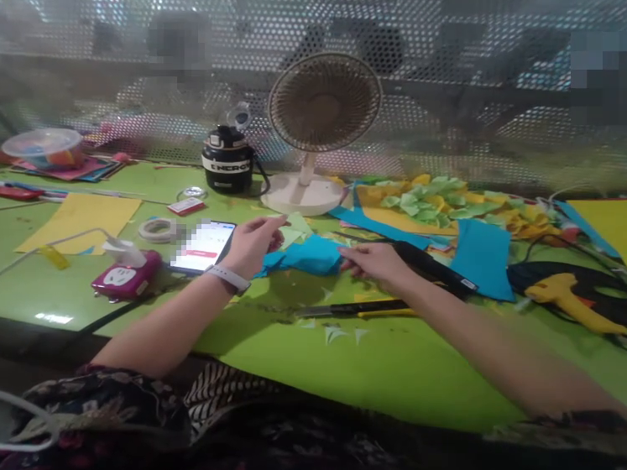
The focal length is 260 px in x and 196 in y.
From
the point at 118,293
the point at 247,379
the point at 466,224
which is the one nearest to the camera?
the point at 118,293

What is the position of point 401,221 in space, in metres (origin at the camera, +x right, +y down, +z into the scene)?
(0.180, -0.036, 0.598)

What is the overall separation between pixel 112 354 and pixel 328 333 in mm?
251

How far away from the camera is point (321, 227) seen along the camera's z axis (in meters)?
0.549

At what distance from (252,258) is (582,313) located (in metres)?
0.478

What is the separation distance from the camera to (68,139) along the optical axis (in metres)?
0.561

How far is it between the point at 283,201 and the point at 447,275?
0.347 metres

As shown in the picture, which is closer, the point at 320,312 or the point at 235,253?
the point at 235,253

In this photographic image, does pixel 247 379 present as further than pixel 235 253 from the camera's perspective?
Yes

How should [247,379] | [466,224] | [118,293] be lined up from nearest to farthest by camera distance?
[118,293]
[247,379]
[466,224]

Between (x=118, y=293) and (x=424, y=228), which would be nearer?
(x=118, y=293)

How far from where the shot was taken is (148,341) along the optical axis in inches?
9.29

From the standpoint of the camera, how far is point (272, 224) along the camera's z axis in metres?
0.357

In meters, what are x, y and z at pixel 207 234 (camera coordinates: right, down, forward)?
(-0.200, -0.003, 0.470)

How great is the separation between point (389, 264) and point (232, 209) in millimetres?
365

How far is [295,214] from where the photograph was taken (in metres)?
0.512

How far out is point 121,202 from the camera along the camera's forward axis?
513 millimetres

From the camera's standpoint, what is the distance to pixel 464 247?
20.85 inches

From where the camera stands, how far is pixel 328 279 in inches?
16.94

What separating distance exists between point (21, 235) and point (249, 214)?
43.0 cm

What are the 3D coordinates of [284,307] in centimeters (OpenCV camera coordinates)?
(-4.2, 13.8, 36.7)

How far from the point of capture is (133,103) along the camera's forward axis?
3.503 feet

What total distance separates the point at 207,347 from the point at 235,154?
48.8 cm
